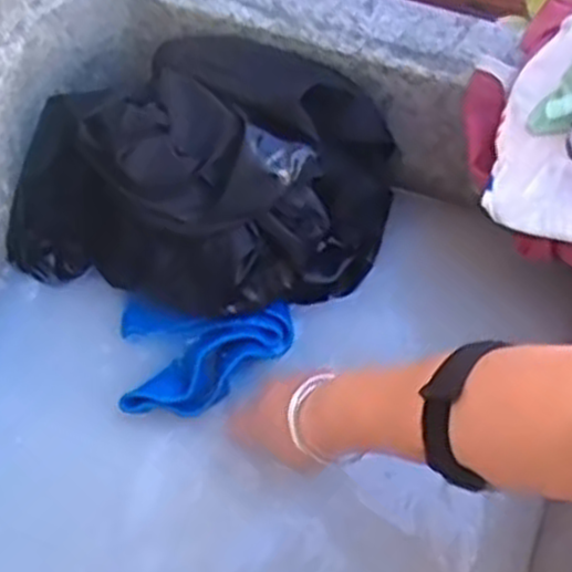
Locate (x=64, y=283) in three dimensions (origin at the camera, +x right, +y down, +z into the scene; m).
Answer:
(-0.183, -0.002, 0.730)

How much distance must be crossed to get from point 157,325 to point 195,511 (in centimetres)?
15.2

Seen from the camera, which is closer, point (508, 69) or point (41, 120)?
point (508, 69)

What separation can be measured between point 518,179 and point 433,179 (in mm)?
168

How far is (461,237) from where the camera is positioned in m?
0.768

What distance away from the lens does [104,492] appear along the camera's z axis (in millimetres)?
670

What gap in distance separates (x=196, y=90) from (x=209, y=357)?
20.3cm

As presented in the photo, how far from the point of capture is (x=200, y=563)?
0.662 meters

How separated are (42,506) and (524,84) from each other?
1.512ft

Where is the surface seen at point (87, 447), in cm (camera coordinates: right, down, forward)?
(-15.5, 12.6, 68.1)

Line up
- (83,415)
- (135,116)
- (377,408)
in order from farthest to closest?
(83,415) > (135,116) > (377,408)

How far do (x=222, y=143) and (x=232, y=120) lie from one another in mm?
18

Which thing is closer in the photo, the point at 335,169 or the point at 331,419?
the point at 331,419

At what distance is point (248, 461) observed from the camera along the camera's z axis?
68.2cm

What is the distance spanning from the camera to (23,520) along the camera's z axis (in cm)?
65.1

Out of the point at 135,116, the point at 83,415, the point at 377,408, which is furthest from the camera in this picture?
the point at 83,415

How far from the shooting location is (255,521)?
2.207 ft

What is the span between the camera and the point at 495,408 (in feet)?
1.361

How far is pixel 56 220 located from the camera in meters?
0.731

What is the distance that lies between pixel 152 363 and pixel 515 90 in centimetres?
33.7

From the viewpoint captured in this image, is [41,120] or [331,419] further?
[41,120]

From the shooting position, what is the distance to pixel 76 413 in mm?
690

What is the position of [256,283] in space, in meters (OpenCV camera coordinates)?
(-0.023, -0.001, 0.676)
